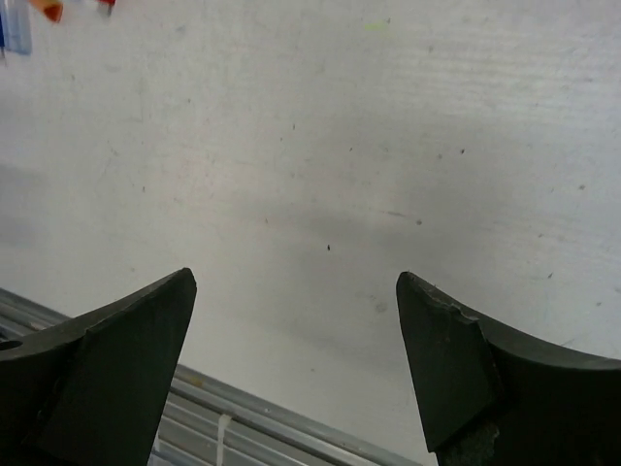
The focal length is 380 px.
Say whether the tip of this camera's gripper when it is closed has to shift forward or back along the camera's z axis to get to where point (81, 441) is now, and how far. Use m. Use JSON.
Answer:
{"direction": "back", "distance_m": 0.070}

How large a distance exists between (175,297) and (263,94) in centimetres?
13.1

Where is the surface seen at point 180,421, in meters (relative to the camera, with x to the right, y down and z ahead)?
(-0.110, 0.155, 0.320)

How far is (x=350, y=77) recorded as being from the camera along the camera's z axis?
0.192 meters

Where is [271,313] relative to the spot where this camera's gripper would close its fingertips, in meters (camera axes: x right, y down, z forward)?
(-0.020, 0.032, 0.102)

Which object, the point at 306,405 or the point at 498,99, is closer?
the point at 498,99

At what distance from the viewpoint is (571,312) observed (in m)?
0.184

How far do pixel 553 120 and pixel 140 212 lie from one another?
253mm

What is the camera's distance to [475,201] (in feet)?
0.611

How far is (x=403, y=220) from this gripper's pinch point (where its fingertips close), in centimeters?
8.1

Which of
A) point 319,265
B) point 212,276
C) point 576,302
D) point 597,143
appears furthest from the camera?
point 212,276

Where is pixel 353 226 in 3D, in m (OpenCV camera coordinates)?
(0.024, -0.007, 0.213)

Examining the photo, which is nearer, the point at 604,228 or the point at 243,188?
the point at 604,228

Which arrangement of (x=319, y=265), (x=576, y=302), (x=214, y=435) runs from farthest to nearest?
1. (x=214, y=435)
2. (x=319, y=265)
3. (x=576, y=302)

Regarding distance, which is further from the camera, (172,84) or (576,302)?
(172,84)

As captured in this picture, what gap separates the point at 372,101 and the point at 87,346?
164 millimetres

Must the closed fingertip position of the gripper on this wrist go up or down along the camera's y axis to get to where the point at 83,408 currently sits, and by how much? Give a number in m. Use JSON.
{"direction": "down", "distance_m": 0.019}

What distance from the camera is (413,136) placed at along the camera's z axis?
7.42 inches

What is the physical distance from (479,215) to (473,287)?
39mm

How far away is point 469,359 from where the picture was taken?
8.5 cm

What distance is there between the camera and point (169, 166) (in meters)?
0.249

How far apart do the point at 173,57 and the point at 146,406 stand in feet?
0.651

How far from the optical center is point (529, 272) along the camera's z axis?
18.6 cm

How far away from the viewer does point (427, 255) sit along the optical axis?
0.665ft

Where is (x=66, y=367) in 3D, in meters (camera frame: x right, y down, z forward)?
(-0.048, 0.025, 0.073)

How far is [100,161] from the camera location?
0.270m

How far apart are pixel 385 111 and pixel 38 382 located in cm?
17.5
